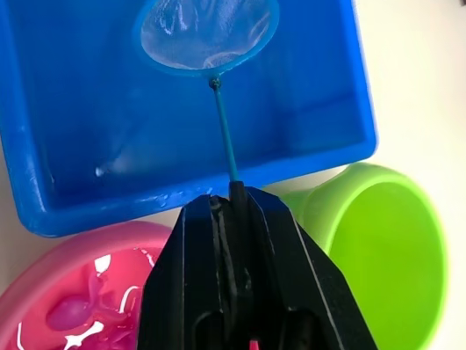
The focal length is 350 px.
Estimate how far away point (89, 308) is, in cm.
17.4
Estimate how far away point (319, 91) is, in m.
0.220
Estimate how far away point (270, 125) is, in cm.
23.7
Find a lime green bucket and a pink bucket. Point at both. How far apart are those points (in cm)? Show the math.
Lime green bucket: at (382, 247), depth ≈ 22.9 cm
Pink bucket: at (39, 294), depth ≈ 14.7 cm
Difference in the image plane ≈ 19.1 cm
Depth difference = 22.9 - 14.7 = 8.2 cm
Total distance = sqrt(difference in the image plane^2 + depth difference^2) = sqrt(19.1^2 + 8.2^2) = 20.8 cm
